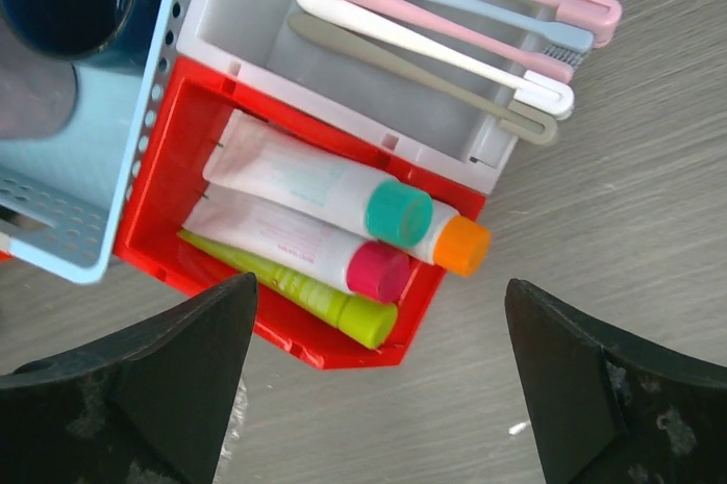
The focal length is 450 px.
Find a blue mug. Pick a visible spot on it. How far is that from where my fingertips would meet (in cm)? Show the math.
Where the fingertips would meet: at (377, 286), depth ≈ 14.9 cm
Blue mug: at (84, 23), depth ≈ 27.1 cm
Ahead = object depth - fingertip depth = 27.1 - 14.9 = 12.2 cm
Right of the fingertips ≈ -18.1 cm
Down from the fingertips ≈ -14.6 cm
Straight-line distance = √(ahead² + right² + down²) = √(12.2² + (-18.1)² + (-14.6)²) = 26.3 cm
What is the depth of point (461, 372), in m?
0.310
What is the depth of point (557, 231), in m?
0.285
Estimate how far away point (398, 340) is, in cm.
27.5
